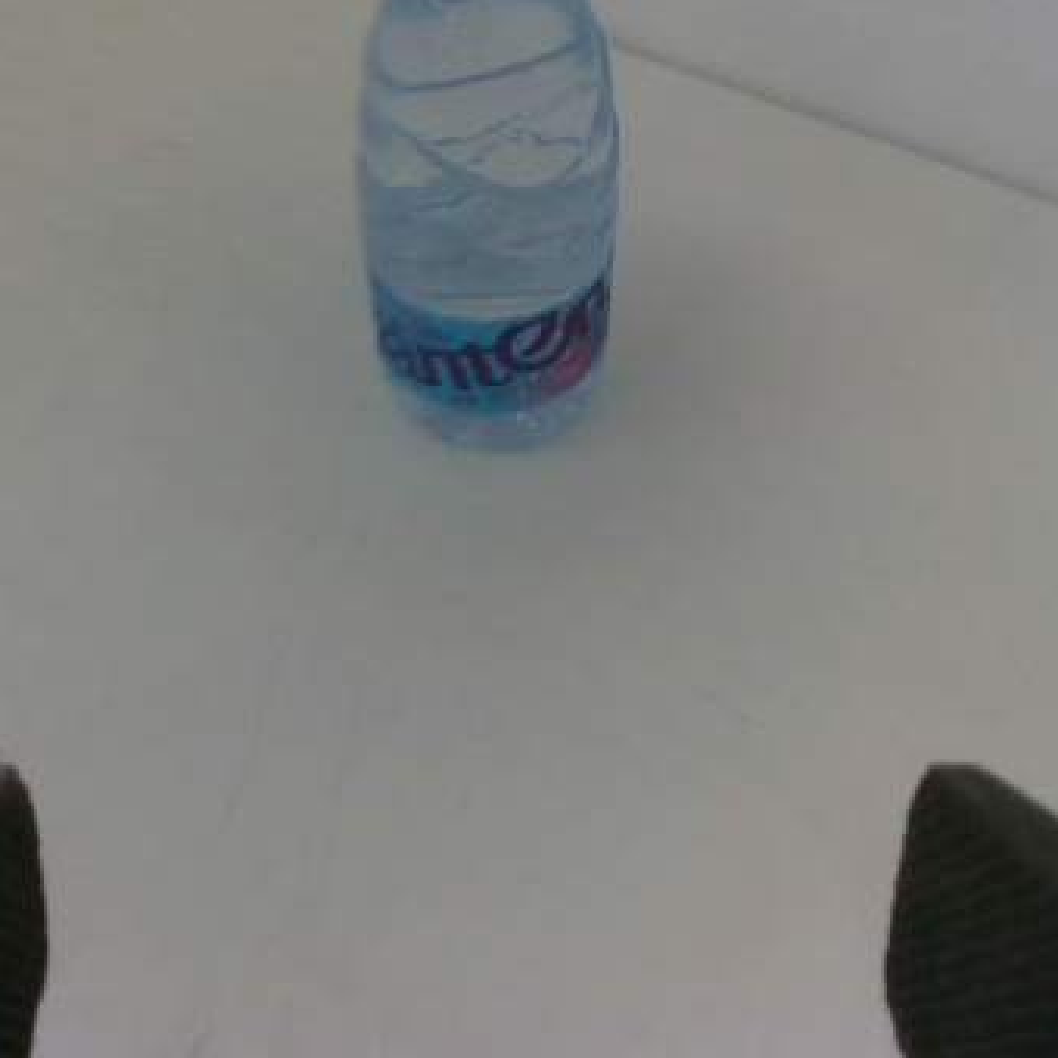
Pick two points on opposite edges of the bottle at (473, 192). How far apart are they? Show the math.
Physical size ≈ 6.3 cm
Opposite edges: (359, 192), (614, 192)
Size in the image = 614 - 359 = 255 px
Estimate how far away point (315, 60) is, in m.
0.513
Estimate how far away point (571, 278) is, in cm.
35.3
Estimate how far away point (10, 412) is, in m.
0.430
